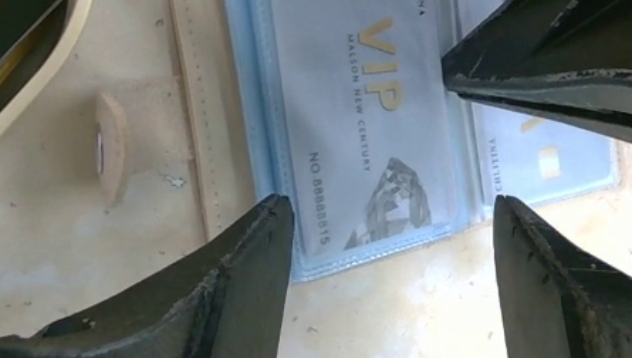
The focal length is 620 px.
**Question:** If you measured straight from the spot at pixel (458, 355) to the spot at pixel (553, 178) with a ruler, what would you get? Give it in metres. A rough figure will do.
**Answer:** 0.07 metres

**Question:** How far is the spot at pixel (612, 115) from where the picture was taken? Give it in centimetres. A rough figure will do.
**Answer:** 14 centimetres

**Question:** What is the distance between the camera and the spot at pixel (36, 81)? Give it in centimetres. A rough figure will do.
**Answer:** 11 centimetres

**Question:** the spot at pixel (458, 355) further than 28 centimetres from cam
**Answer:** no

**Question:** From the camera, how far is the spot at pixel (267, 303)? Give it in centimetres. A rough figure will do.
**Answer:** 12 centimetres

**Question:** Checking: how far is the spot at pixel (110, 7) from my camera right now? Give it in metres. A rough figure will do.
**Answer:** 0.15 metres

